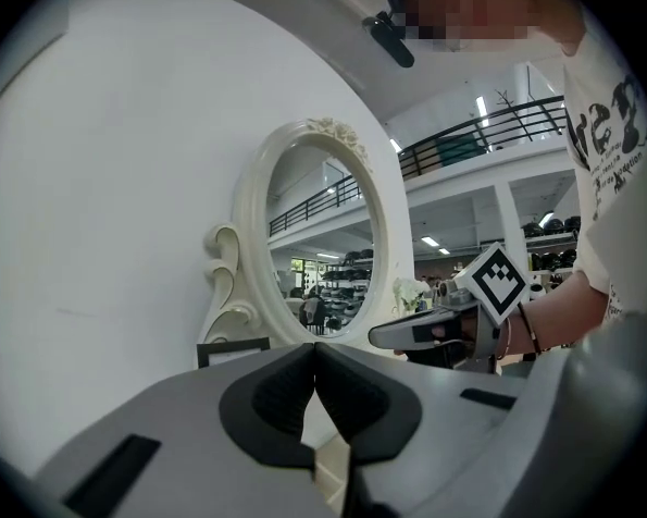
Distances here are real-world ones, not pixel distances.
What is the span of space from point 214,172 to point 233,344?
0.32 m

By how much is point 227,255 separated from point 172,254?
10.4 cm

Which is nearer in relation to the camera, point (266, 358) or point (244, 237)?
point (266, 358)

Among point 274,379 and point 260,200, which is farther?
point 260,200

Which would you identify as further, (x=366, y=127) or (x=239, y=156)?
(x=366, y=127)

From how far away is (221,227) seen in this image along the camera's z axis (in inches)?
8.85

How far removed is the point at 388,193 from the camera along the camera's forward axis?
71.0cm

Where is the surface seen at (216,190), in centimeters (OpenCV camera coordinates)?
(-20.3, -13.3, 26.8)

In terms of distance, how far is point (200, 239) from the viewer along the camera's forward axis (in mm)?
248

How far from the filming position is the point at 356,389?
0.219 ft

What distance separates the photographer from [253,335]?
0.26 meters

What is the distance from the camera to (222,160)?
0.27 m

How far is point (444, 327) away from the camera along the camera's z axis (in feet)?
0.47

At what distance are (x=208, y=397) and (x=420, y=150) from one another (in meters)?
4.18

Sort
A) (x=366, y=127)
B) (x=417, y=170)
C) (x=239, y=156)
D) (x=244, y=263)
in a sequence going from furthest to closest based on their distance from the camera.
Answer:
(x=417, y=170)
(x=366, y=127)
(x=239, y=156)
(x=244, y=263)

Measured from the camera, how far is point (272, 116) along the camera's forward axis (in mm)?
343

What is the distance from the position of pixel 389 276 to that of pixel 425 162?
11.306 feet

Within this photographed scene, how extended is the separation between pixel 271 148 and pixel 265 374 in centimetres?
37.7

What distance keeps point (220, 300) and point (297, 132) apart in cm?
41.7

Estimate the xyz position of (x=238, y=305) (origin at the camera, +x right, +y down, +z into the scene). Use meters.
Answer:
(-0.137, 0.075, 0.240)

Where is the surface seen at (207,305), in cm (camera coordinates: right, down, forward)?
(-20.4, 8.1, 24.3)

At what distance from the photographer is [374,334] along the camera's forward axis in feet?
0.60

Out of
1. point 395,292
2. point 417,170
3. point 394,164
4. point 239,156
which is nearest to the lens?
point 239,156
